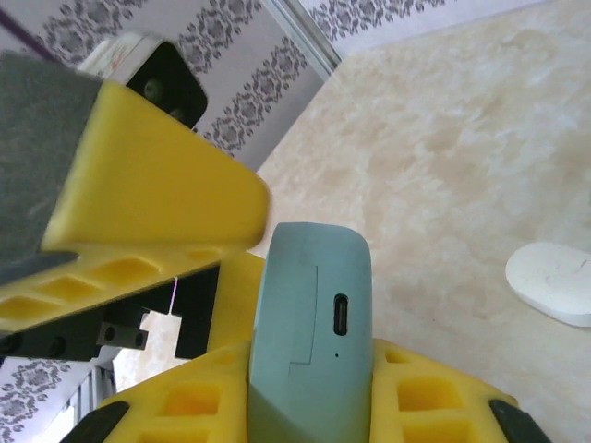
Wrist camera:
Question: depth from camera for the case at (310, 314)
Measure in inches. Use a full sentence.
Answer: Judging by eye, the case at (310, 314) is 3.1 inches from the camera.

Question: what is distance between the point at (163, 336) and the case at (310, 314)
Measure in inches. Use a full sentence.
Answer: Taking depth into account, the point at (163, 336) and the case at (310, 314) are 21.0 inches apart.

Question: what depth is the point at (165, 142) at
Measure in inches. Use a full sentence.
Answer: Measured from the camera, the point at (165, 142) is 2.6 inches away.

